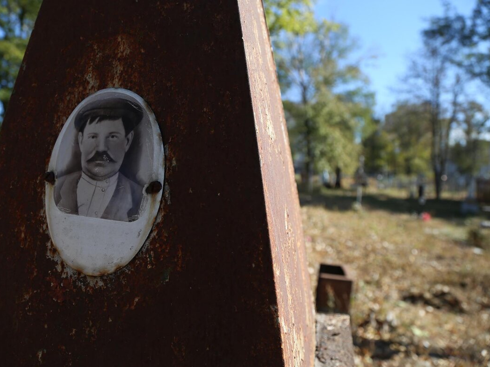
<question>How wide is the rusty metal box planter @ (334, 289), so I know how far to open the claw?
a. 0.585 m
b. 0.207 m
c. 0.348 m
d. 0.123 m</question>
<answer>d.</answer>
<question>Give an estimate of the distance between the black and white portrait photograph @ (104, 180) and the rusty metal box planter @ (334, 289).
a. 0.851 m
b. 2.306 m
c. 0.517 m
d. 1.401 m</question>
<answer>a.</answer>
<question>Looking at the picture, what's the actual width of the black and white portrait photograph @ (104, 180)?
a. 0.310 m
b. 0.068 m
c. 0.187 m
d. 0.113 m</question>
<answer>d.</answer>
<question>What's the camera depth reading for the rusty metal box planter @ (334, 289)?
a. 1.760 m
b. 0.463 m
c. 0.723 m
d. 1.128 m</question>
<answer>d.</answer>
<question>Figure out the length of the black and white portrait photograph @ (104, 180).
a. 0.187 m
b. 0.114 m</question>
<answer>a.</answer>
